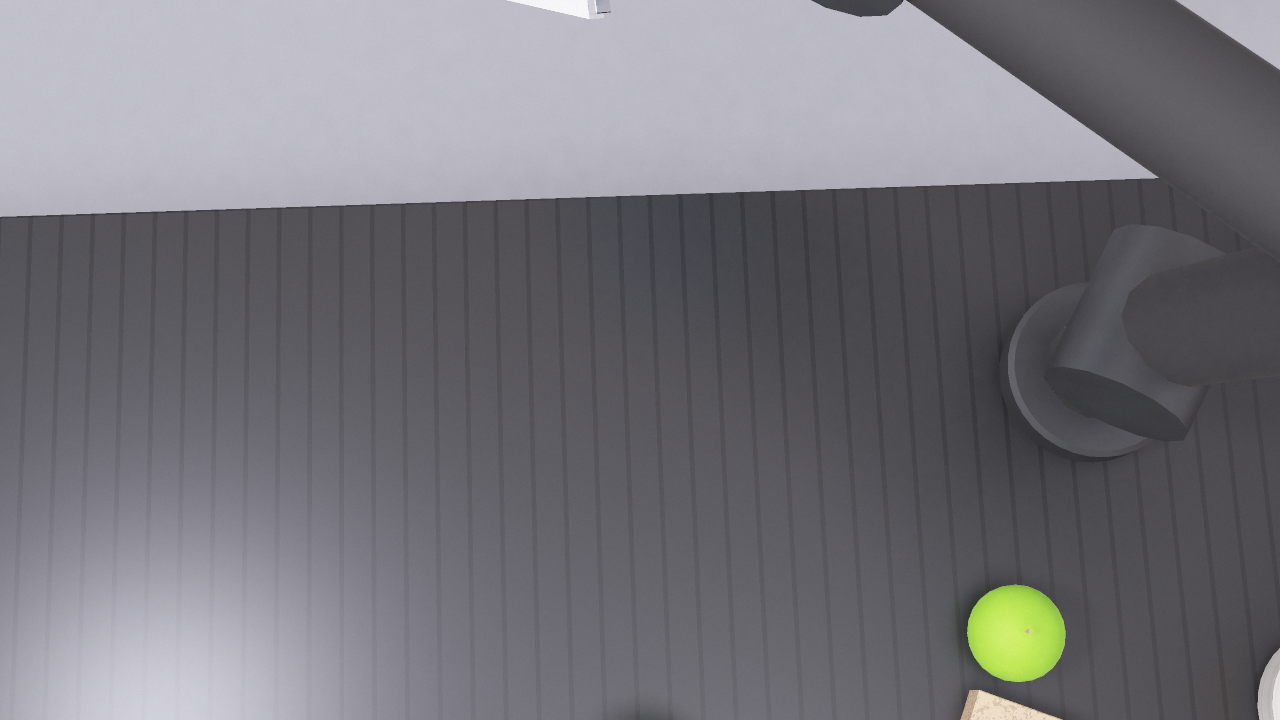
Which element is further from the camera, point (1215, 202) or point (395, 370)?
point (395, 370)

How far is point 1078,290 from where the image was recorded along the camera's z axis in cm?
117.7

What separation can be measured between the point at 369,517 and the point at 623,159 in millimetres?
1044

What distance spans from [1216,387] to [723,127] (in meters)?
1.047

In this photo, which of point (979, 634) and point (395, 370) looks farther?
point (395, 370)

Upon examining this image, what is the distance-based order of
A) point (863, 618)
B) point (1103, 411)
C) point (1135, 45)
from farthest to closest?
point (863, 618)
point (1103, 411)
point (1135, 45)

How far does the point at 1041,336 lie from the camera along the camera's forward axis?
116.9cm

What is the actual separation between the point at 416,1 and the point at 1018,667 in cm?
138.9

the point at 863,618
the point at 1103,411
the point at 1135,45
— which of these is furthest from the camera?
the point at 863,618

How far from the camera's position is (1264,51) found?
2.171 m

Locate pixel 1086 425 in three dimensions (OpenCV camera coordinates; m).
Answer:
(0.319, 0.047, 1.157)

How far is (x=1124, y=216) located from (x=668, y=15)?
1064 mm

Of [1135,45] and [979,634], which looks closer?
[1135,45]

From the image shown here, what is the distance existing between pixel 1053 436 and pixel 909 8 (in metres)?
1.152

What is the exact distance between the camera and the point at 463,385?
3.917 ft

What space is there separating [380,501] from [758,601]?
28.3 centimetres

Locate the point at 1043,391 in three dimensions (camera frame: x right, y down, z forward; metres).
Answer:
(0.289, 0.023, 1.162)

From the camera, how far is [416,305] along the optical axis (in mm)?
1206

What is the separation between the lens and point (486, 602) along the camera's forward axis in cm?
116.3

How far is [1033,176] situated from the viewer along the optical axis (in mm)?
2133

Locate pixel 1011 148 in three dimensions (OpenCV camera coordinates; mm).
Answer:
(490, -279, 2140)

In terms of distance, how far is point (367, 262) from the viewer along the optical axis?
1212 millimetres

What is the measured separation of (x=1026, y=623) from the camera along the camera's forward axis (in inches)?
43.41
